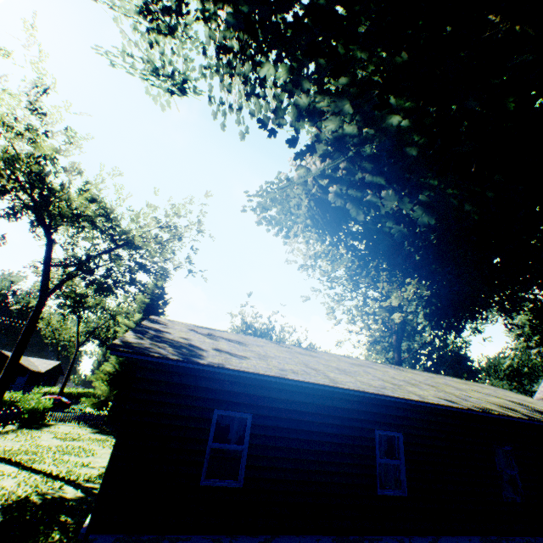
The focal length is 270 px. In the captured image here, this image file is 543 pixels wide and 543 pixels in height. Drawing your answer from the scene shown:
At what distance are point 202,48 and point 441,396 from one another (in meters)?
14.4

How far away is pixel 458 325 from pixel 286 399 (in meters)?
9.70

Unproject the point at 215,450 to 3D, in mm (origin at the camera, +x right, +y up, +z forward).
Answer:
(-3153, -10028, 15172)

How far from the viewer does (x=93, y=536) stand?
5379 mm

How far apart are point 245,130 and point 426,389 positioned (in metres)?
11.2

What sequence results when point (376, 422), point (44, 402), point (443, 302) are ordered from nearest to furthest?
1. point (376, 422)
2. point (443, 302)
3. point (44, 402)

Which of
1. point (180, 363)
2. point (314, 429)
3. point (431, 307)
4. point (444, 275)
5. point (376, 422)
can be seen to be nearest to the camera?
point (180, 363)

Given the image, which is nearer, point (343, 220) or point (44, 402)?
point (343, 220)

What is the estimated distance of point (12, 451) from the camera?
47.0ft

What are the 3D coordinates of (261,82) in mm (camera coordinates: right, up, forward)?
(-303, 5861, 8430)

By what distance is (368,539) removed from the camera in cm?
704

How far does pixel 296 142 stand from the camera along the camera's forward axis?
18.2 ft

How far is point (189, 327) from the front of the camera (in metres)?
11.5

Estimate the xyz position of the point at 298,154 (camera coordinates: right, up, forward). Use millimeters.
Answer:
(558, 2435, 5668)

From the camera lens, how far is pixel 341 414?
816cm

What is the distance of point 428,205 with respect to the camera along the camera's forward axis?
8344 millimetres

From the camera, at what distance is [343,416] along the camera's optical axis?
816 centimetres

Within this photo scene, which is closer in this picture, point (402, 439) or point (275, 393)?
point (275, 393)

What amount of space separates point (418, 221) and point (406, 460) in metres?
7.21

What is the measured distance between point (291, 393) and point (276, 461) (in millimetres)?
1687

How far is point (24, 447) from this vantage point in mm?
15594

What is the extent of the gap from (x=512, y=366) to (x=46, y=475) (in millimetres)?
77151
